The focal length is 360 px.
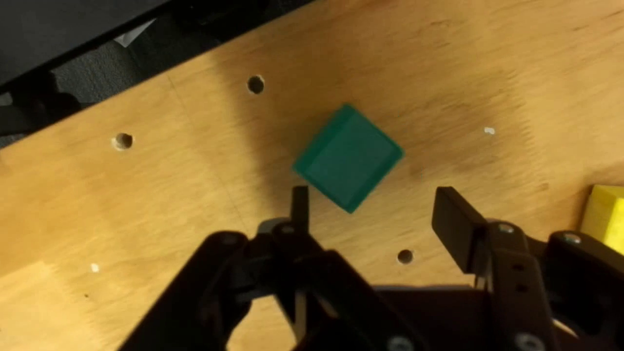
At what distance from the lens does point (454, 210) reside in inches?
5.69

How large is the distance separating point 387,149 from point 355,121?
22 mm

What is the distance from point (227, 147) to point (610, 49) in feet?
0.688

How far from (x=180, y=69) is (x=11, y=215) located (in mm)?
136

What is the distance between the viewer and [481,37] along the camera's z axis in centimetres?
18.6

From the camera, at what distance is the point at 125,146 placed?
0.202m

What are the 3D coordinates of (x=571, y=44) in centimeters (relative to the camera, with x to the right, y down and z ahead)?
(13.4, -7.0, 18.7)

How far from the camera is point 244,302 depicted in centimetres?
11.6

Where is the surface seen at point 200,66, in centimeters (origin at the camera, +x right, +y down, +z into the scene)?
(-6.0, -5.9, 19.1)

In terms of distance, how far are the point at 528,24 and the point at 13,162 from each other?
0.291 metres

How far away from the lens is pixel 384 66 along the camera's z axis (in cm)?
19.0

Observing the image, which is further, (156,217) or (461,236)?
(156,217)

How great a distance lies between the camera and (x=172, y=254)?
0.218 metres

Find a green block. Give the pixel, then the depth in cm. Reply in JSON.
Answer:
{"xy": [350, 158], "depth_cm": 17.9}

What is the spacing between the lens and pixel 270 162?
0.204 metres

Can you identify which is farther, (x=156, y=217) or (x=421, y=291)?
(x=156, y=217)

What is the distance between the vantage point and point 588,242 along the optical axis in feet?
0.375
